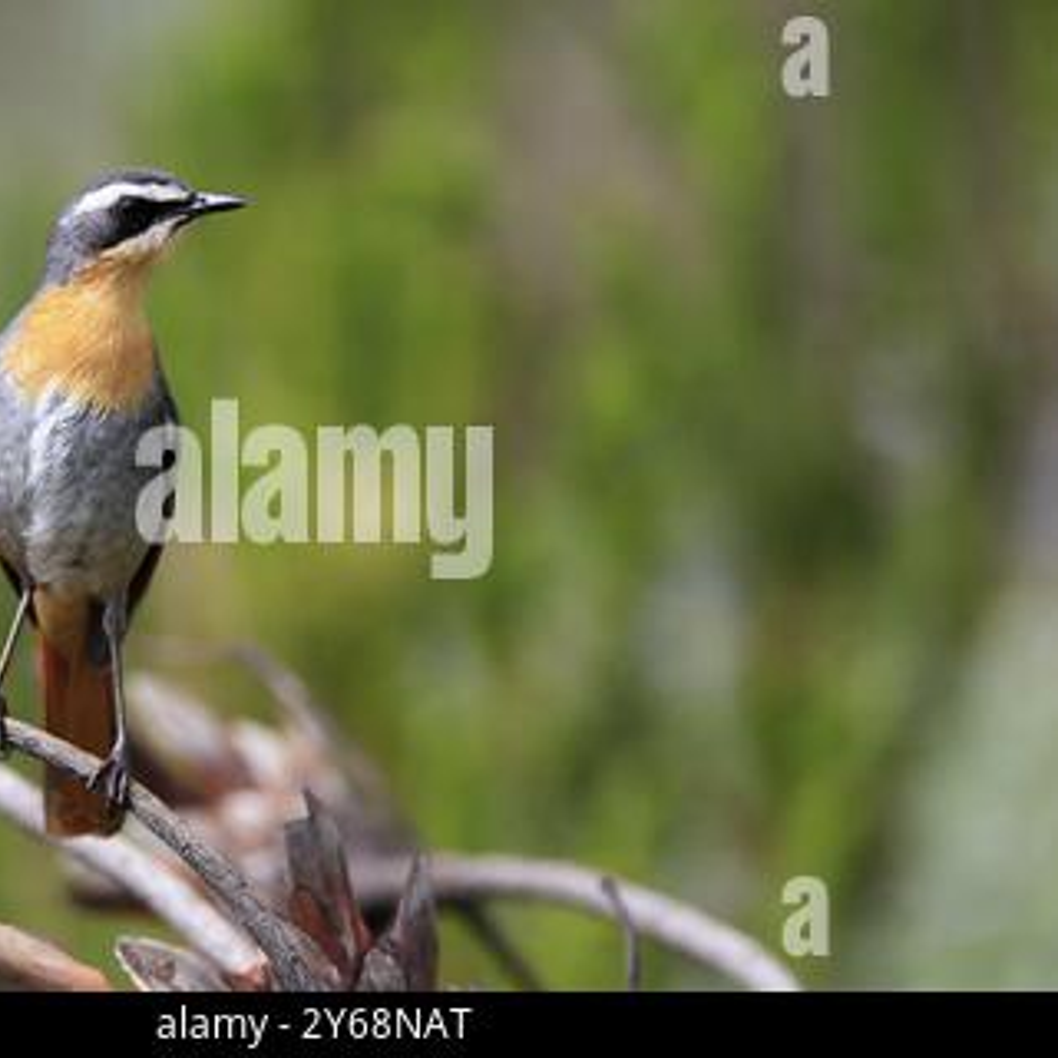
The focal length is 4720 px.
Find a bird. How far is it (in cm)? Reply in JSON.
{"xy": [81, 474], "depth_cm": 115.6}
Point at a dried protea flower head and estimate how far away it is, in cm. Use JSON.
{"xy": [186, 970], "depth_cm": 112.0}
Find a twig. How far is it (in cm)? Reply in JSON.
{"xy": [140, 801], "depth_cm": 103.8}
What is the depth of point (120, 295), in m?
1.191
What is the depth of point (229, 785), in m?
1.340
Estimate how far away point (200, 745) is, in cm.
134.2
